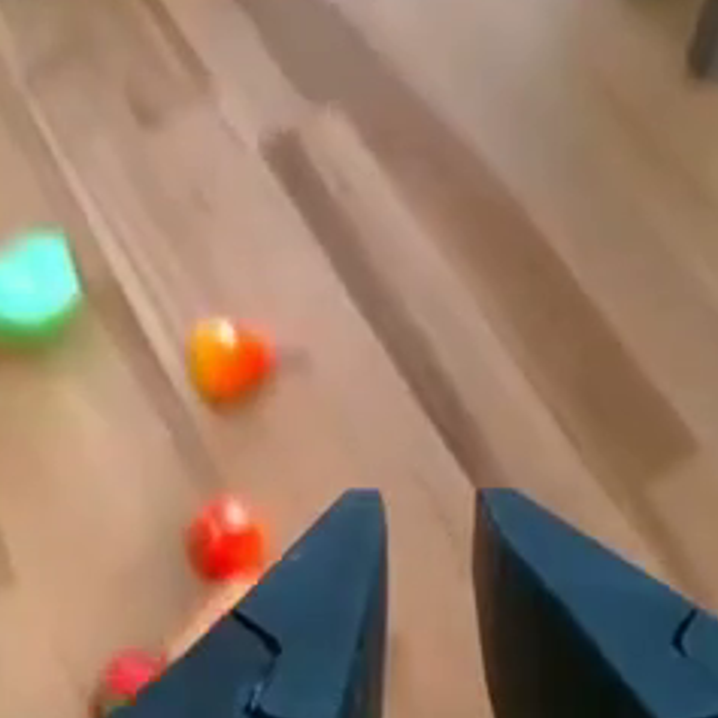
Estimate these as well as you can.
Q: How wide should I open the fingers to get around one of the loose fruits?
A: ~31 millimeters
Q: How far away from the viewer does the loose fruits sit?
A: ~379 millimeters
